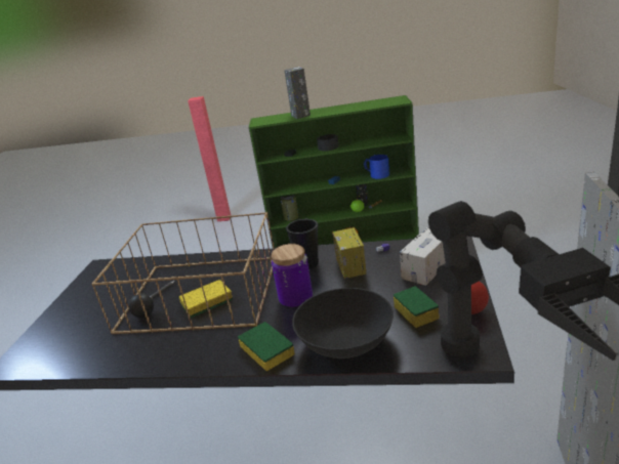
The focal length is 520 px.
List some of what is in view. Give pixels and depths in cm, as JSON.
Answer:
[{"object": "box", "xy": [421, 258], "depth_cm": 114.9}, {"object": "cup", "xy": [305, 239], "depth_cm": 126.1}, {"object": "sponge", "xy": [212, 297], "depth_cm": 120.7}, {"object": "jar", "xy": [291, 275], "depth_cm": 112.7}]

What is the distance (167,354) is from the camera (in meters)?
1.082

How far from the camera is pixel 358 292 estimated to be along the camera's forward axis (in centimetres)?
109.3

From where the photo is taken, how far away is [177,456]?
5.901ft

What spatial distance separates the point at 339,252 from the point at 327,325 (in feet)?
0.707

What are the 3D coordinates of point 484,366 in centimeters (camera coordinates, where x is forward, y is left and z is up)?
(92.9, -30.9, -23.7)

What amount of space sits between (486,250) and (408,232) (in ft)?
1.417

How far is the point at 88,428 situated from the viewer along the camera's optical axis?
1974 millimetres

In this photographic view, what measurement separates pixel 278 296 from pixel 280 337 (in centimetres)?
16.2

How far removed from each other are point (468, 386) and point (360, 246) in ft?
3.213

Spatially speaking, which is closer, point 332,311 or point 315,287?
point 332,311

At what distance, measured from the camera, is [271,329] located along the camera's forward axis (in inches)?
41.97

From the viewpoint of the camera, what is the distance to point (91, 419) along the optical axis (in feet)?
6.611

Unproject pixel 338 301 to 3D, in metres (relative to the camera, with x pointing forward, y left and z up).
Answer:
(1.103, -0.061, -0.147)

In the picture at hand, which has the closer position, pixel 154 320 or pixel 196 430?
pixel 154 320

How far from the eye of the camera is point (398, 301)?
109.1 cm

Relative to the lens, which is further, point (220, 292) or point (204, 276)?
point (220, 292)

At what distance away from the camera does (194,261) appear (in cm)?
143.1
